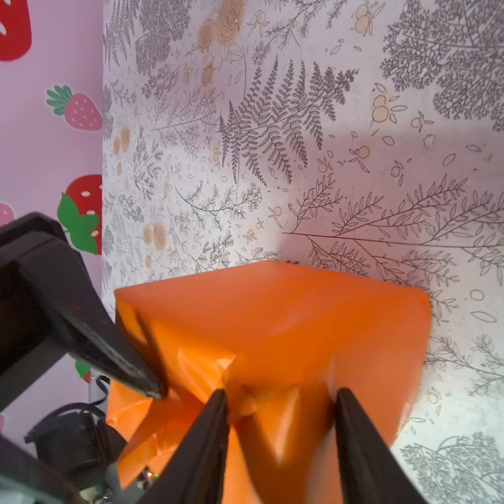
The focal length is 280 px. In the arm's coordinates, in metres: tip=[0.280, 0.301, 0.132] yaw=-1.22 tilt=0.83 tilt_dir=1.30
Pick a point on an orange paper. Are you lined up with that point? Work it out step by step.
Orange paper: at (280, 333)
Going straight down, the gripper lands at: (280, 406)
Gap right in the picture ≈ -0.008 m
Gap up in the picture ≈ 0.020 m
Picture right, in the arm's axes = (cos(yaw), sin(yaw)) = (cos(-1.22), sin(-1.22)) = (0.344, -0.939)
Picture up, in the arm's axes = (-sin(yaw), cos(yaw)) = (0.939, 0.344)
Move = gap right × picture right + gap up × picture up = -0.008 × (0.344, -0.939) + 0.020 × (0.939, 0.344) = (0.016, 0.014) m
Goal = tip + move = (0.280, 0.301) + (0.016, 0.014) = (0.296, 0.315) m
Distance to move = √(0.016² + 0.014²) = 0.021 m
Lined up (within 0.02 m)? 0.021 ≥ 0.02, so no
